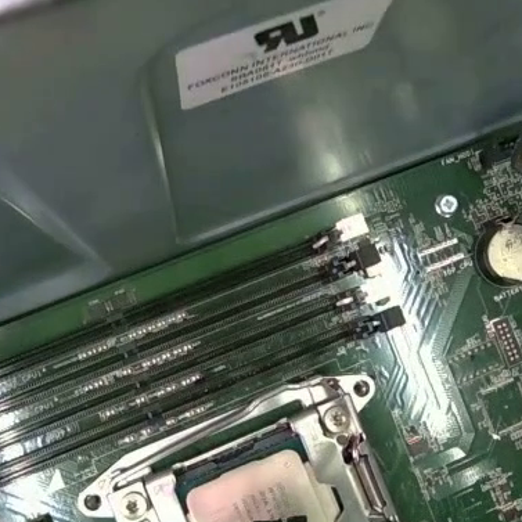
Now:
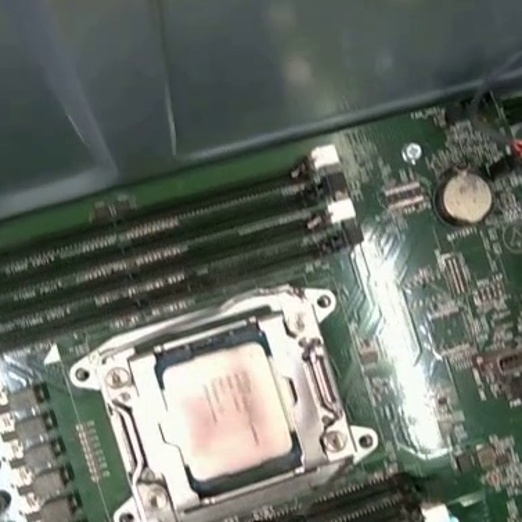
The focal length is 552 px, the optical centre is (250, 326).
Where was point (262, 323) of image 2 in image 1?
[294, 424]
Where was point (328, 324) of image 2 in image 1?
[369, 413]
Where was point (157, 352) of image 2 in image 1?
[176, 470]
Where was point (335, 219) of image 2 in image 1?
[370, 300]
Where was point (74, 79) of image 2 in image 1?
[50, 208]
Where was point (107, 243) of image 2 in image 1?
[106, 346]
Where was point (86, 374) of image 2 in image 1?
[97, 501]
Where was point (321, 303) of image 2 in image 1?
[359, 391]
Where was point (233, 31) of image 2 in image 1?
[250, 129]
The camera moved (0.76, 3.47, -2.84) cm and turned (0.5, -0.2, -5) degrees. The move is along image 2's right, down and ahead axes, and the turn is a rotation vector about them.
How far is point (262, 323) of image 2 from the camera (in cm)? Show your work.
In image 1: (294, 424)
Lens distortion: small
Without the rotation = (294, 424) rotated by (-0.5, 0.2, 5) degrees = (287, 433)
Shift in y = 433 - 323 = 110 px
Pixels from centre = 433 - 326 = 107 px
Depth = (focal length · move down - pixels from centre · move ahead) / shift = (552 · 3.47 - 107 · (-2.84)) / 110 = (1915.44 - (-303.88)) / 110 = 2219.32 / 110 = 20.2 cm
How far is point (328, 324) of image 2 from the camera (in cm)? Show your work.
In image 1: (369, 413)
Lens distortion: small
Without the rotation = (369, 413) rotated by (-0.5, 0.2, 5) degrees = (363, 428)
Shift in y = 428 - 324 = 104 px
Pixels from centre = 428 - 326 = 102 px
Depth = (focal length · move down - pixels from centre · move ahead) / shift = (552 · 3.47 - 102 · (-2.84)) / 104 = (1915.44 - (-289.68)) / 104 = 2205.12 / 104 = 21.2 cm
